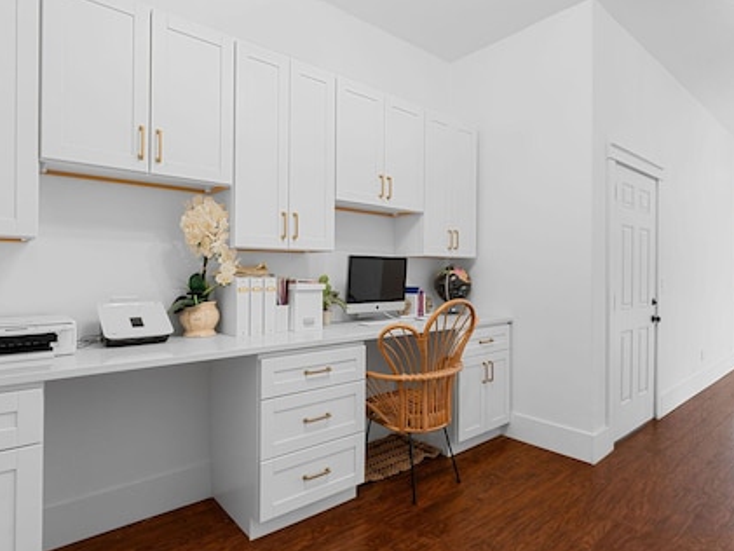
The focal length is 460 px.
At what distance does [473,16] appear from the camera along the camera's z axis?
3.25m

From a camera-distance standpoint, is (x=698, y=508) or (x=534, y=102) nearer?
(x=698, y=508)

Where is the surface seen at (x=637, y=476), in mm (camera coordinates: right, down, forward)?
(1667, 1235, 2761)

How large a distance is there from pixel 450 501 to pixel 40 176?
257 centimetres

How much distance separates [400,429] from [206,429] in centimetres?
107

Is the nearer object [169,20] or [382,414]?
[169,20]

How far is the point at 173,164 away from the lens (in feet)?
7.34

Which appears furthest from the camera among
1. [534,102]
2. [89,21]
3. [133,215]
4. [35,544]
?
[534,102]

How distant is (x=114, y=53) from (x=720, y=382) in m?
6.19

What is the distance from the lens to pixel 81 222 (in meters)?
2.27

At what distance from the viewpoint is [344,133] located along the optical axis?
286cm

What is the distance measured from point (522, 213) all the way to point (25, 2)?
2.96m

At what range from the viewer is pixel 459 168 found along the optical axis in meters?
3.53

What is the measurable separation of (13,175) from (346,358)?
5.29ft

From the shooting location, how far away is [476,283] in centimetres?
368

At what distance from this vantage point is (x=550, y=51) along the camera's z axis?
10.5ft

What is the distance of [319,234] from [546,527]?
194cm

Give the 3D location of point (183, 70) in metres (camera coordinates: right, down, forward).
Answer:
(-0.86, -0.98, 2.26)

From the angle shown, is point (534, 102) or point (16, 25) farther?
point (534, 102)

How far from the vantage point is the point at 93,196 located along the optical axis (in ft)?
7.51

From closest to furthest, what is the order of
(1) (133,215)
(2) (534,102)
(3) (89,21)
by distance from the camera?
(3) (89,21)
(1) (133,215)
(2) (534,102)

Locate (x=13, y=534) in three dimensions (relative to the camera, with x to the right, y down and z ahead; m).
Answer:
(-1.15, 0.85, 1.62)

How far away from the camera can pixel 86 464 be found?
7.50 ft
